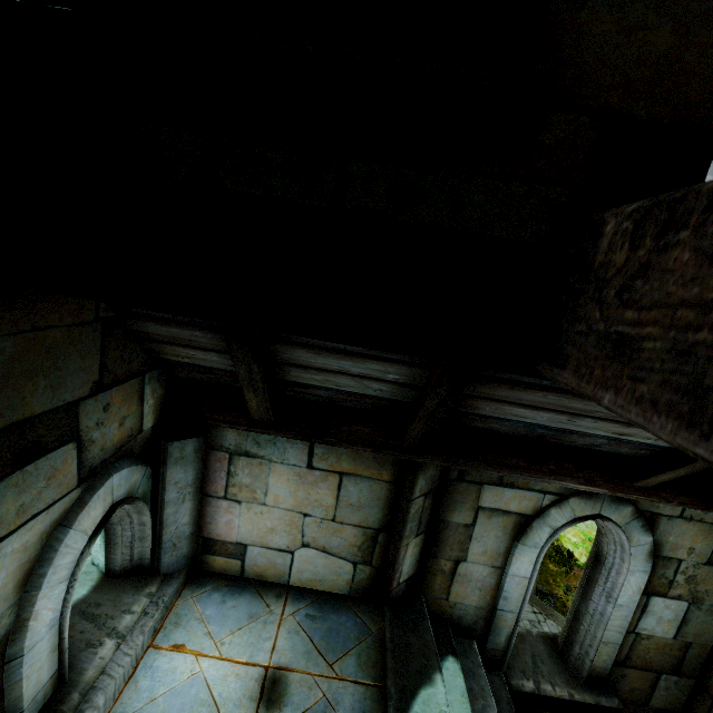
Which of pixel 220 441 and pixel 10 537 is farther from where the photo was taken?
pixel 220 441

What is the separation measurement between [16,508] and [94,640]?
55.1 inches

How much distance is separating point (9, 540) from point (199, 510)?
1529 millimetres

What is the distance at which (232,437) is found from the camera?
3008 millimetres

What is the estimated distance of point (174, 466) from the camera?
9.16ft

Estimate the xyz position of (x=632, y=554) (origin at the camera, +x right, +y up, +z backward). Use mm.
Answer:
(2604, -1868, -3367)

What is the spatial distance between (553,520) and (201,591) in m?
3.23

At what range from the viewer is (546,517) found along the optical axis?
10.9ft

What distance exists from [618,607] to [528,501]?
4.87ft

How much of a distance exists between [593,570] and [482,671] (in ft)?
4.90

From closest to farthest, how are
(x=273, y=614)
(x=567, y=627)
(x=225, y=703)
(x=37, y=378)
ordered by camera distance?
(x=37, y=378) → (x=225, y=703) → (x=273, y=614) → (x=567, y=627)

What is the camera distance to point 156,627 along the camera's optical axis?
8.86ft

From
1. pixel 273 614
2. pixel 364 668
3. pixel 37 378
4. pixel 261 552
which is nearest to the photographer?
pixel 37 378

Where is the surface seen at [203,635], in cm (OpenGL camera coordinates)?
(-117, -214, -273)

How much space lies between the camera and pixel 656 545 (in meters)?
3.37

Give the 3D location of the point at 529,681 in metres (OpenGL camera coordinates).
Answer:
(1.76, -3.29, -3.62)

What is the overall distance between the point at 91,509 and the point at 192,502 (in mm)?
906

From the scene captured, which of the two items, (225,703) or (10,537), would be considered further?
(225,703)

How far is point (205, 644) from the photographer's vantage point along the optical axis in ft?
8.78

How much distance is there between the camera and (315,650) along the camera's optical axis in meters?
2.77

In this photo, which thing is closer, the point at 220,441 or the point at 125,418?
the point at 125,418

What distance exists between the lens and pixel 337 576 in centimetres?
326

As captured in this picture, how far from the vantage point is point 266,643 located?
2.76m
